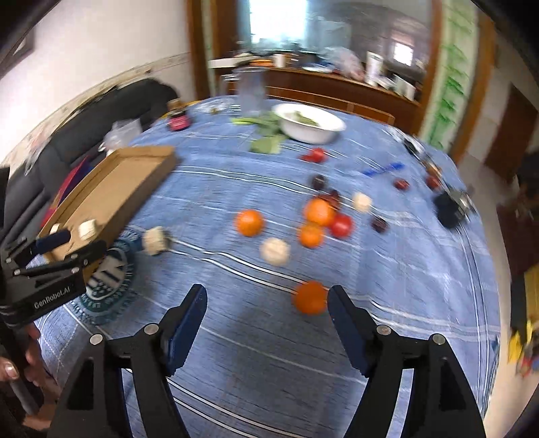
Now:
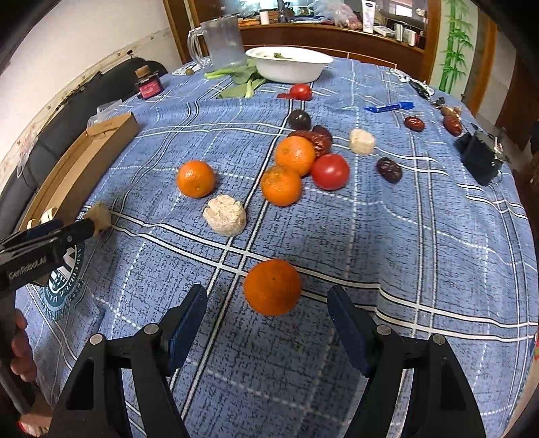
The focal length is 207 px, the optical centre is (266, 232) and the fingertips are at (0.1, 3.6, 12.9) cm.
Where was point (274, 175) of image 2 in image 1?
[305, 226]
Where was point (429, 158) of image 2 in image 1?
[410, 213]
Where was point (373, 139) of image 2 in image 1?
[370, 200]
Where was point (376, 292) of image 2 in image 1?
[369, 302]
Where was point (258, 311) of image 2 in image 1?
[305, 315]
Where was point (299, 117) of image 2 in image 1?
[317, 180]
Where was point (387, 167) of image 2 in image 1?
[377, 223]
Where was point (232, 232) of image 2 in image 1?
[281, 263]
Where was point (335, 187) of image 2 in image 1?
[343, 236]
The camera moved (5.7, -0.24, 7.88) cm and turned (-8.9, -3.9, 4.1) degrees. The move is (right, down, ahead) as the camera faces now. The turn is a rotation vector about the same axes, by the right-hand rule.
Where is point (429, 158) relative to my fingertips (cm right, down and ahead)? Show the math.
Same point in image 1: (410, 213)
Lens distortion: too large to triangulate
Depth ≈ 16.1 cm
Right of the camera ≈ 17.6 cm
Down from the camera ≈ -7.9 cm
Offset = (right, down, depth) - fingertips = (17.6, -7.9, 16.1) - (0.1, 3.6, 12.9) = (17.5, -11.5, 3.2) cm
Between the fingers? no
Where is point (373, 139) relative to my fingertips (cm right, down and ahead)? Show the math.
Same point in image 1: (370, 200)
Lens distortion: too large to triangulate
Depth ≈ 17.6 cm
Right of the camera ≈ 10.9 cm
Down from the camera ≈ -9.5 cm
Offset = (right, down, depth) - fingertips = (10.9, -9.5, 17.6) - (0.1, 3.6, 12.9) = (10.8, -13.1, 4.7) cm
Between the fingers? no
